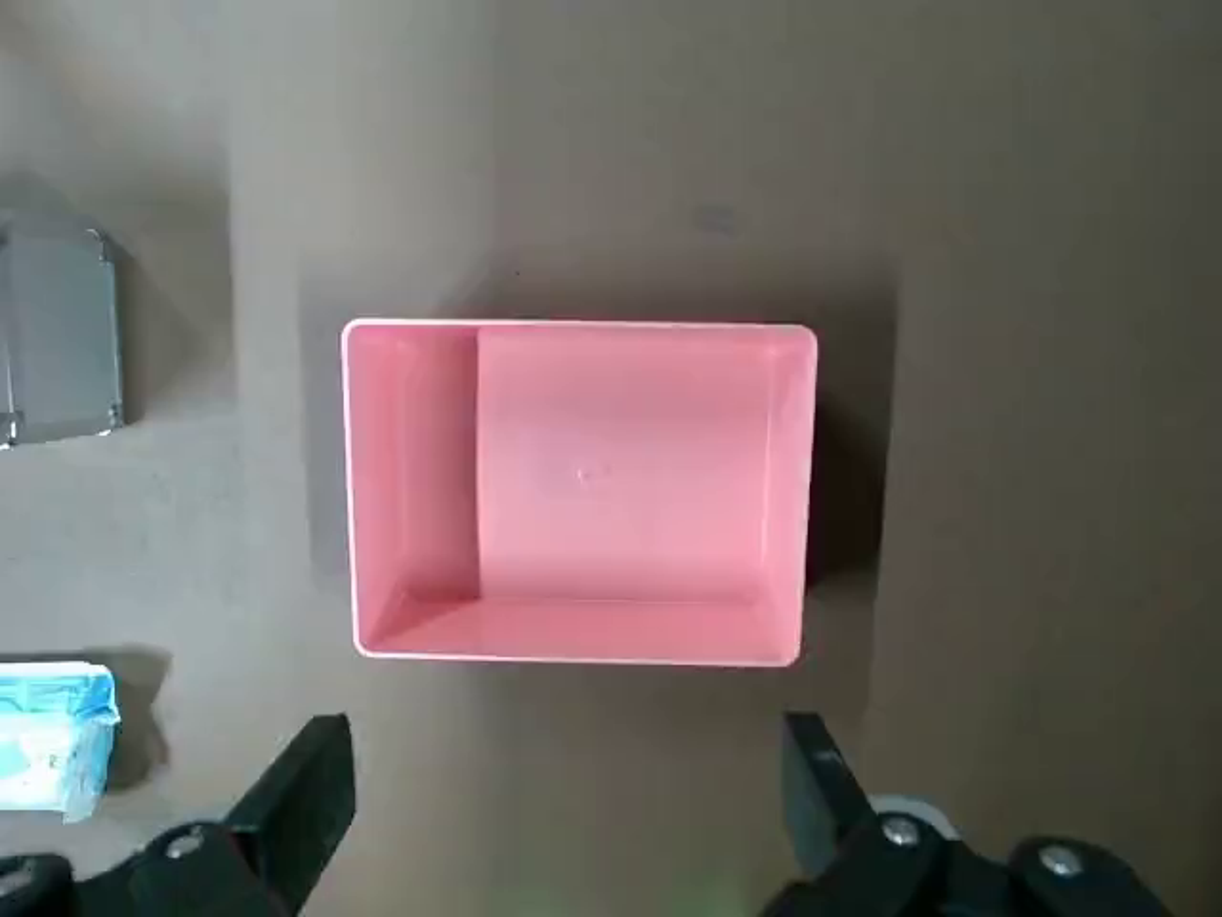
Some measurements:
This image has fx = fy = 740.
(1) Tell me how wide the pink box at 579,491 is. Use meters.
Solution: 0.320 meters
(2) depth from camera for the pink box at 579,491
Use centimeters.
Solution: 60.7 centimeters
